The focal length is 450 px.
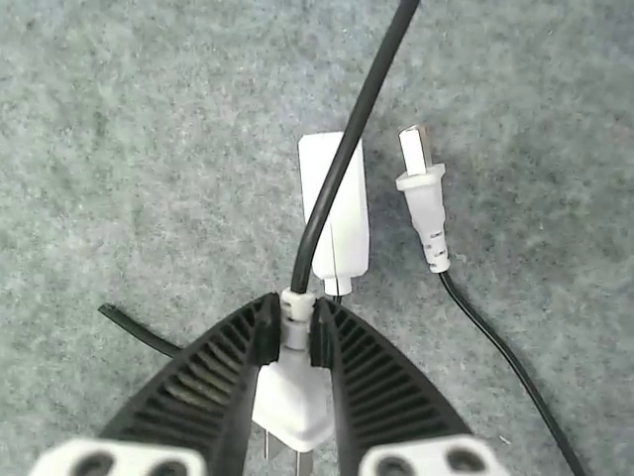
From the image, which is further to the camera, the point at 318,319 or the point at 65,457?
the point at 318,319

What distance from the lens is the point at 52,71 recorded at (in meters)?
0.196

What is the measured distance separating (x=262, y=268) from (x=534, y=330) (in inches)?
4.25

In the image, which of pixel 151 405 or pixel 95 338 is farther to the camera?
pixel 95 338

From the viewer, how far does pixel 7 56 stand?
200 mm

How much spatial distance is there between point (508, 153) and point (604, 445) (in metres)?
0.114

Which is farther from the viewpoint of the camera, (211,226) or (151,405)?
(211,226)

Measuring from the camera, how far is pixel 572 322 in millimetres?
165

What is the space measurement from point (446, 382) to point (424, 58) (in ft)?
0.409

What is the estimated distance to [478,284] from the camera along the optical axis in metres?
0.170

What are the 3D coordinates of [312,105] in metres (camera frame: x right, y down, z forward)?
(-0.006, -0.053, 0.178)

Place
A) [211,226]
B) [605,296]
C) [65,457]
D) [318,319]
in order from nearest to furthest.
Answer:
[65,457] < [318,319] < [605,296] < [211,226]

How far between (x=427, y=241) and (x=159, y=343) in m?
0.120

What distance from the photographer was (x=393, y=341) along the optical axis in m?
0.177

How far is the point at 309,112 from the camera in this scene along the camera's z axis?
17.8 centimetres

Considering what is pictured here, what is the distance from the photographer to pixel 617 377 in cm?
16.4

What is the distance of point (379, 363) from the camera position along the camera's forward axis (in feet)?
0.332

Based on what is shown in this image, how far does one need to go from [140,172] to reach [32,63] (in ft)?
0.234

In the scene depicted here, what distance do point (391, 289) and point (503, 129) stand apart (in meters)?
0.073

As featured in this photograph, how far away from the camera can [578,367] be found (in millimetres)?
166

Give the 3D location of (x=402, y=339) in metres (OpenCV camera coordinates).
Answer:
(0.030, 0.040, 0.176)

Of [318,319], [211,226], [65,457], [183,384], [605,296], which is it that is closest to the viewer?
[65,457]

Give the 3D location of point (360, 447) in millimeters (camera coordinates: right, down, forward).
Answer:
(6, 38, 81)
